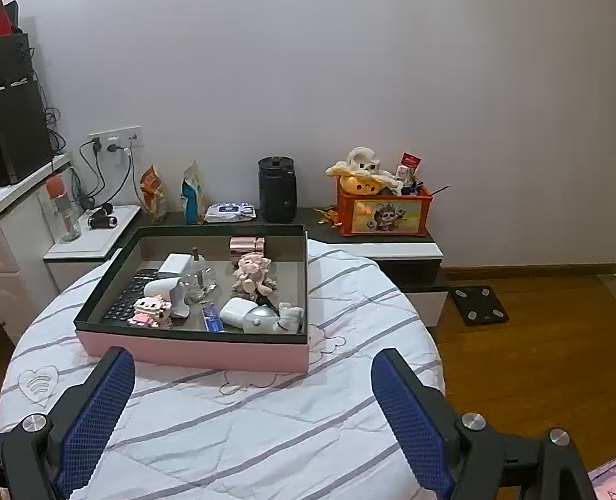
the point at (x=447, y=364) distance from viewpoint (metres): 1.24
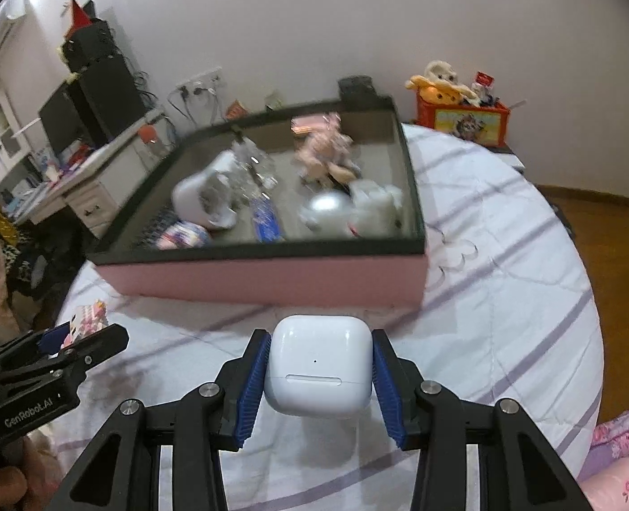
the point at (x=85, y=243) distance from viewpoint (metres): 1.37
